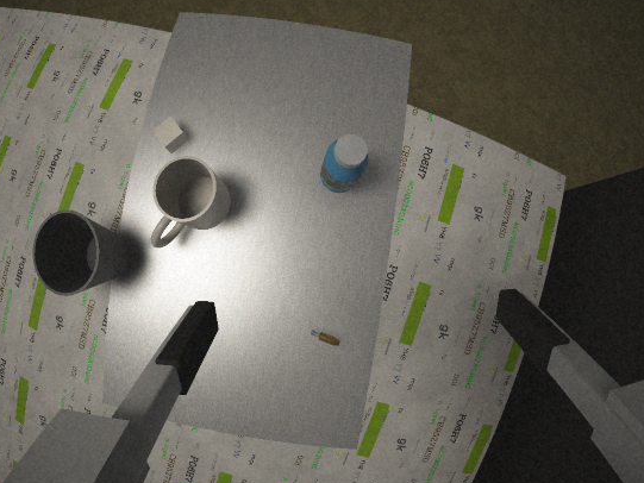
1. Estimate how far from the lens the block @ (170, 135) is. (in cm)
41.5
2. closer to camera: the mug @ (188, 198) or the bottle @ (344, 163)?
bottle
3. Between the cup @ (76, 253) and the bottle @ (344, 163), how far is it? (in cm)
33.1
4. How far is the block @ (170, 135) to the spot at (157, 23)? (in cm)
101.4
5. Give an estimate of the distance between the mug @ (188, 198) and the plug @ (326, 338). (in cm)
22.8
6. Can you tell how far the cup @ (76, 253) is from the camera? (in cm)
40.2
7. Which of the plug @ (326, 338) and the spot at (541, 25) is at the greater distance from the camera?
spot at (541, 25)
